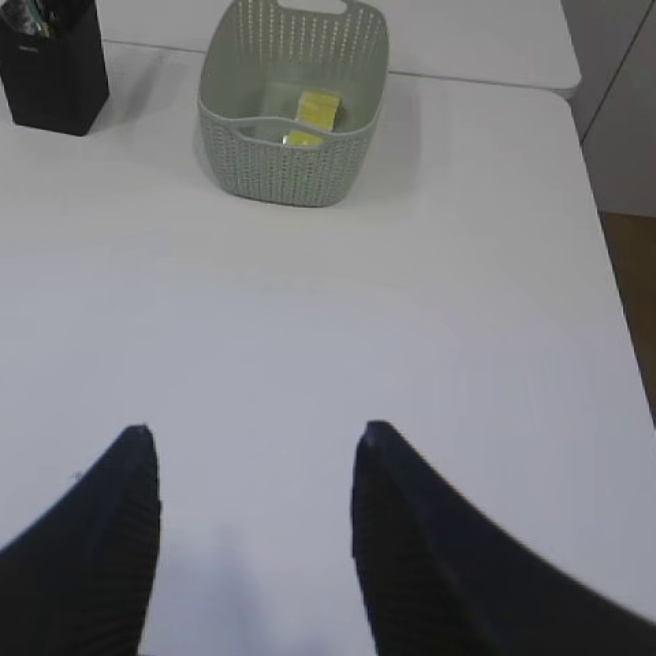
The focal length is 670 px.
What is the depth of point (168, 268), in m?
0.550
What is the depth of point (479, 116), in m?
0.689
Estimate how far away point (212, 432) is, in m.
0.462
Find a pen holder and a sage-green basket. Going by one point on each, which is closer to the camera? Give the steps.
Pen holder: pixel (55, 75), depth: about 60.0 cm
Sage-green basket: pixel (274, 53), depth: about 68.9 cm
Compare the depths: 60.0 < 68.9
Closer: pen holder
